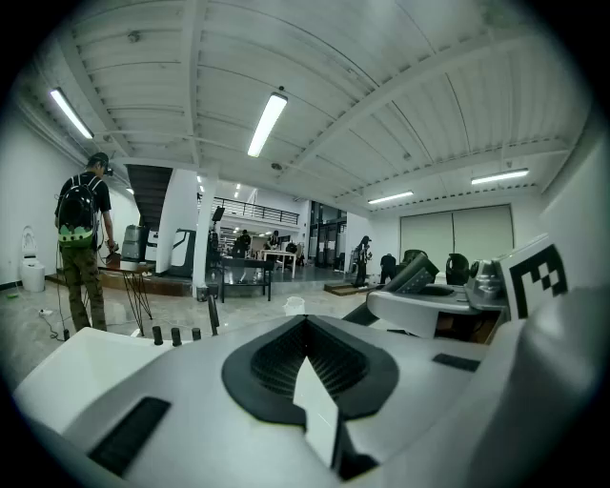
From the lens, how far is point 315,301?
309.9cm

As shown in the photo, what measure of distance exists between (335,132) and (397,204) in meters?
3.709

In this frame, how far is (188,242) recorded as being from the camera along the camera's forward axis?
2654 millimetres

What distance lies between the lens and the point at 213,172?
101.58 inches

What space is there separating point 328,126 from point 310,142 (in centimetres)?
45.4

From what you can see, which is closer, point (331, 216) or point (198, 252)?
point (198, 252)

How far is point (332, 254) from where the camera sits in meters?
5.600

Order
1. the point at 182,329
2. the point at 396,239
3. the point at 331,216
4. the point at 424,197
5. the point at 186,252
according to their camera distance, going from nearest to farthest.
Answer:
the point at 182,329 → the point at 186,252 → the point at 424,197 → the point at 396,239 → the point at 331,216

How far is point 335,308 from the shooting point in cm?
275.0

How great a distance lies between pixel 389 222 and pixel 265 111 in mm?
4916

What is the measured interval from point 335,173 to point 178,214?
12.749 feet

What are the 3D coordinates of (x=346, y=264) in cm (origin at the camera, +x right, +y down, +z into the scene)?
(162.5, 78.4, 543.2)

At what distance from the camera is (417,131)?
55.37 inches

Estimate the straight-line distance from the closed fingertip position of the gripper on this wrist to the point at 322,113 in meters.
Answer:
2.261

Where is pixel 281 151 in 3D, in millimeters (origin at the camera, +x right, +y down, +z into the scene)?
(-419, -1716, 2363)

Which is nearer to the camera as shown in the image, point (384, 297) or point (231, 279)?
point (384, 297)

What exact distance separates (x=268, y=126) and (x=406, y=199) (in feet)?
13.905

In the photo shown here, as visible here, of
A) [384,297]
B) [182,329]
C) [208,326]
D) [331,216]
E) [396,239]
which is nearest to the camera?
[384,297]

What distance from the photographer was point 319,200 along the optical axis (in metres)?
4.009

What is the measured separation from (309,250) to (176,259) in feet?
15.012

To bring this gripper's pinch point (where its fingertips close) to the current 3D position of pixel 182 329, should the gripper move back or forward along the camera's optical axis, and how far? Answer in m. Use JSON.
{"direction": "forward", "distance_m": 1.197}

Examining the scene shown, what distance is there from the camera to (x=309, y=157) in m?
2.283

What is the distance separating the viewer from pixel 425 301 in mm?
91

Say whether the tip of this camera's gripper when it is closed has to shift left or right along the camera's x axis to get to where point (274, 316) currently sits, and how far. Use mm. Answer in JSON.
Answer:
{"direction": "left", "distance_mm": 490}

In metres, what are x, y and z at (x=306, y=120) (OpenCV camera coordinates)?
(0.027, -1.728, 1.646)

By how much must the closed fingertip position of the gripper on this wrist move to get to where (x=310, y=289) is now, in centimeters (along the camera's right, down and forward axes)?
(15.1, 119.9, 378.9)

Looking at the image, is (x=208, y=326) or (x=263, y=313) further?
(x=263, y=313)
